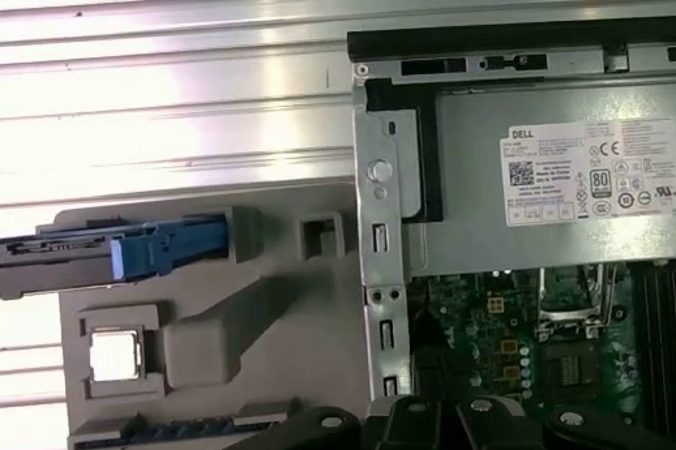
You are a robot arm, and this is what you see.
Prompt: distance between the disk at (x=136, y=247) and the small square processor chip at (x=118, y=356), in metres?
Response: about 0.182 m

Prompt: How far is the disk from me, looking through this camera, in metres?
Response: about 0.217 m

Prompt: Let's figure out how wide the small square processor chip is. (Unit: metres)
Response: about 0.035 m

